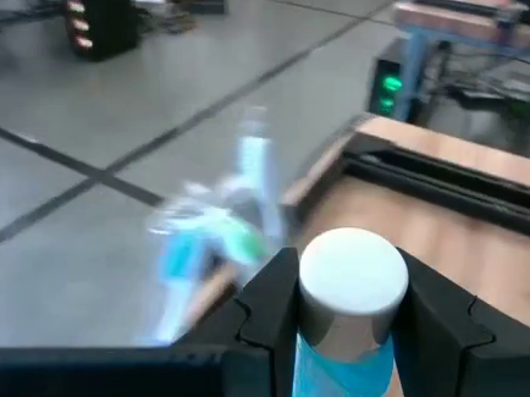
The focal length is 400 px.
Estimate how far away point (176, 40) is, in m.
3.261
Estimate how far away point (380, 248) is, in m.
0.086
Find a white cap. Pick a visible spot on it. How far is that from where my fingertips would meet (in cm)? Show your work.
Where the fingertips would meet: at (340, 274), depth ~ 11.0 cm
White cap: at (352, 264), depth ~ 8.2 cm
Forward = object depth - fingertip depth = 8.2 - 11.0 = -2.8 cm
Right of the fingertips ~ 0.0 cm
Down from the fingertips ~ -0.7 cm
Straight-line distance = sqrt(forward**2 + right**2 + down**2) = sqrt((-2.8)**2 + 0.0**2 + (-0.7)**2) = 2.9 cm
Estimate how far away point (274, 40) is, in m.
3.414
